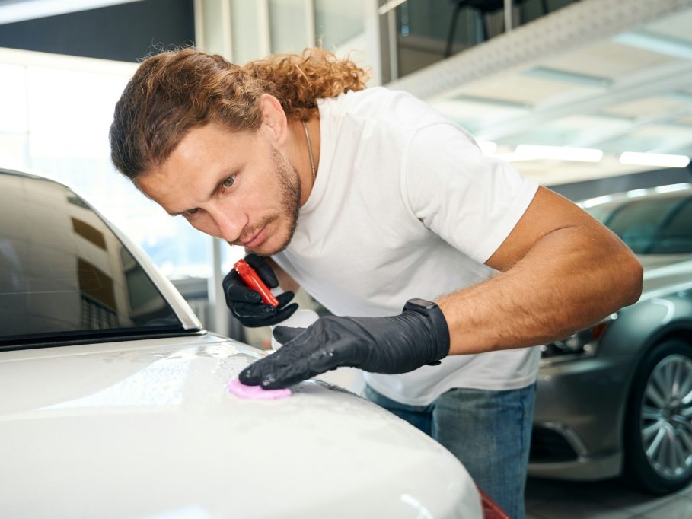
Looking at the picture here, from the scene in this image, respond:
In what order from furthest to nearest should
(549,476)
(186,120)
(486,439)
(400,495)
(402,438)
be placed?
(549,476) > (486,439) > (186,120) > (402,438) > (400,495)

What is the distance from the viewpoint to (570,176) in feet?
42.8

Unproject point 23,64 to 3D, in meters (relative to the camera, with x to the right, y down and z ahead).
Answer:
(-4.13, -2.51, 7.83)

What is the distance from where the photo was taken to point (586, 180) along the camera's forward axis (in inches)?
549

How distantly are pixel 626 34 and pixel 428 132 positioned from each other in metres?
3.87

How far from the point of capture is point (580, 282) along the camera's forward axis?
35.9 inches

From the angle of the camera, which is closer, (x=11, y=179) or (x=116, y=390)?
(x=116, y=390)

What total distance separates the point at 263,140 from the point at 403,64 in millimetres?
5471

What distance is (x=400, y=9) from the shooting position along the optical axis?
6073 mm

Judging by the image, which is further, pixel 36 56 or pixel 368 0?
pixel 36 56

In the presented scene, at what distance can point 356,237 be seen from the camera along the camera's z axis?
1.19 meters

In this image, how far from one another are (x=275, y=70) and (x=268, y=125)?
23 centimetres

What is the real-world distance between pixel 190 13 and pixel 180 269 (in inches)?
163

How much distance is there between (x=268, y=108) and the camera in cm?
120

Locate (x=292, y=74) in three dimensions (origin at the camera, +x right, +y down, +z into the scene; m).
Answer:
(-0.12, -0.40, 1.32)

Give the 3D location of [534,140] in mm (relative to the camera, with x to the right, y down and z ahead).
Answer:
(2643, -1668, 8585)

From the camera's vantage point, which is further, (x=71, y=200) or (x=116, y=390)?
(x=71, y=200)

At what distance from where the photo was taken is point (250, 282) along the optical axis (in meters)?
1.40

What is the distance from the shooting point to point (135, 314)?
1.26 m

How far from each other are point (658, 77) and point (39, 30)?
300 inches

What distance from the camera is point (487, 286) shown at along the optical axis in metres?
0.92

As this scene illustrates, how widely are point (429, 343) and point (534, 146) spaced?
864 cm

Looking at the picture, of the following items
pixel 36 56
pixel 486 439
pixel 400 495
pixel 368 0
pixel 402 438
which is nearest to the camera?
pixel 400 495
